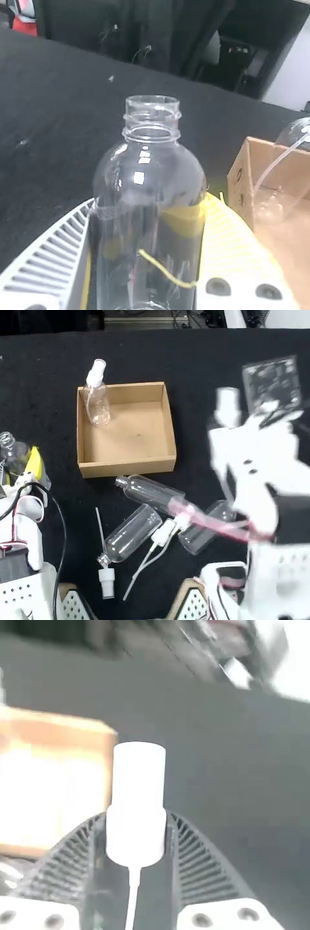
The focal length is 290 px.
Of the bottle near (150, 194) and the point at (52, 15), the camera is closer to the bottle near (150, 194).
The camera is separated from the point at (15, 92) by 329 mm.
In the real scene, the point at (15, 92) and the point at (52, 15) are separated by 342 mm, point to point.
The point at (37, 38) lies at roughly 432 mm from the camera.
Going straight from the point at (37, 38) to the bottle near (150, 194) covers 419 mm.
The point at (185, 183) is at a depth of 105 mm.
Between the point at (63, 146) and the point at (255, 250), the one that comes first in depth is the point at (255, 250).
